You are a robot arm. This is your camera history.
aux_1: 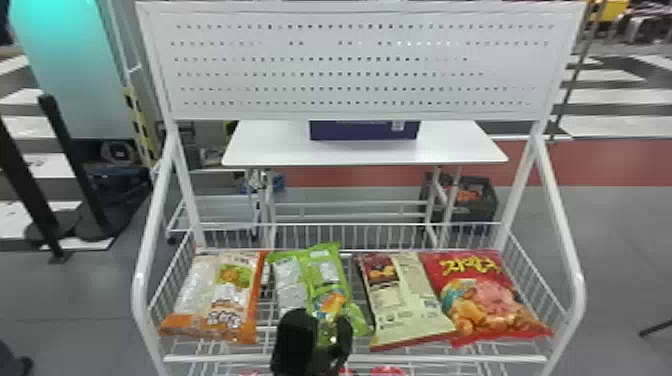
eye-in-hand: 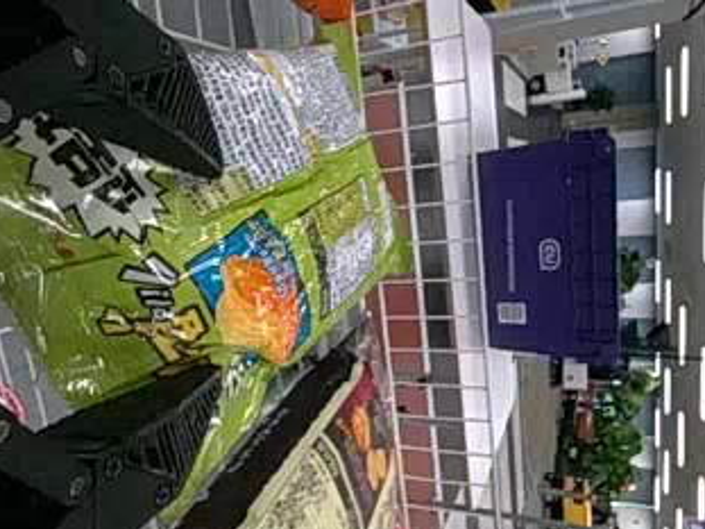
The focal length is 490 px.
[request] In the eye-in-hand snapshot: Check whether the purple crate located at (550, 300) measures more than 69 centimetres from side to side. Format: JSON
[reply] {"estimate": false}
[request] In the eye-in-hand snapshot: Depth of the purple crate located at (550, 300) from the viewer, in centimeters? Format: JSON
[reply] {"estimate_cm": 116.9}
